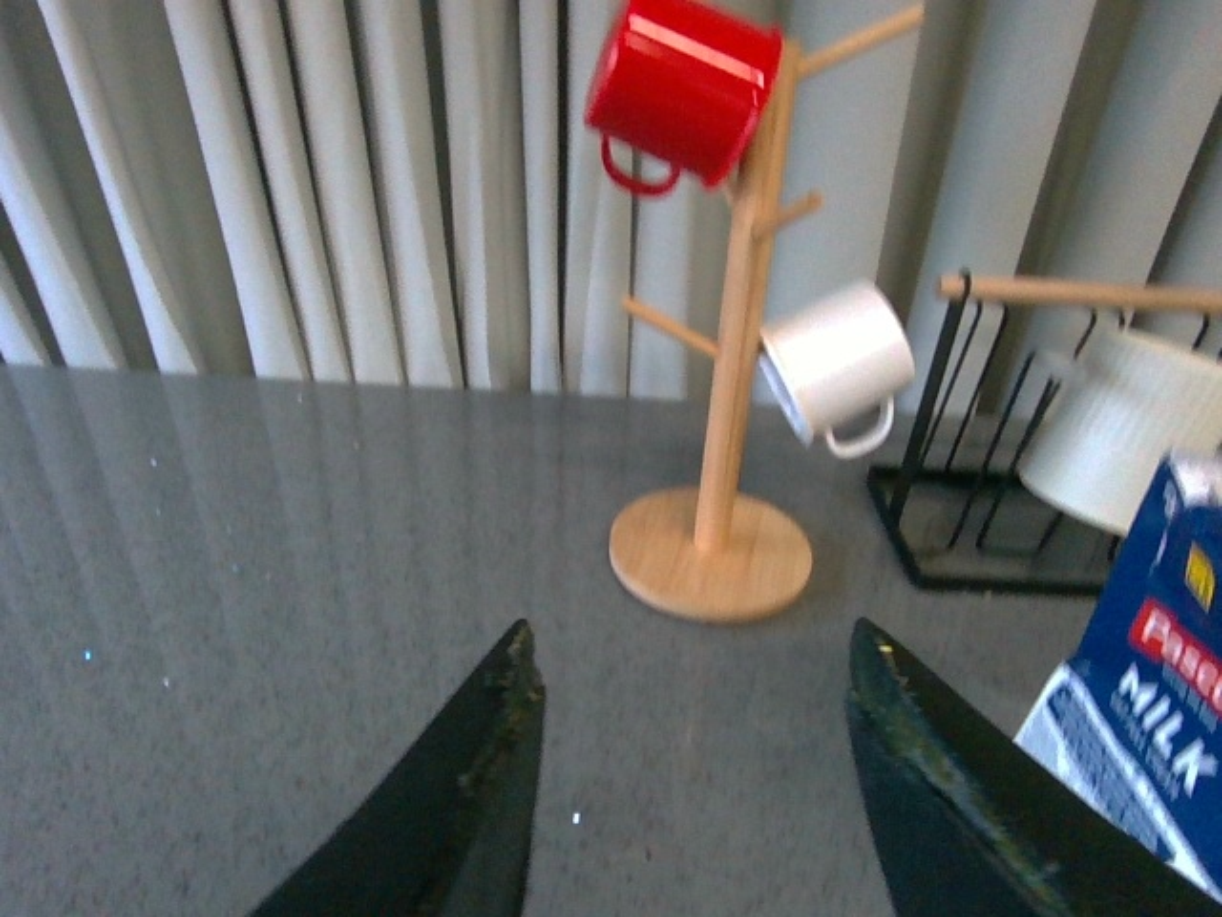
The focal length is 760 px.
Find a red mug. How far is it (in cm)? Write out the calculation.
Location: (686, 90)
Edges: (598, 71), (754, 128)
Size in the image = sqrt((754 - 598)^2 + (128 - 71)^2) = 166 px
Actual size: about 6.9 cm
Depth = focal length * actual size / size in the image = 760 * 6.9 / 166 = 31.6 cm
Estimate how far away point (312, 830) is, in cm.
31.2
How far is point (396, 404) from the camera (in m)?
0.654
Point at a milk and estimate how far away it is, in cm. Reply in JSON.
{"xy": [1150, 717], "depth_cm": 21.9}
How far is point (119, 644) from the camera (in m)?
0.395
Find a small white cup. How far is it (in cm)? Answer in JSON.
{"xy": [835, 365], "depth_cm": 39.1}
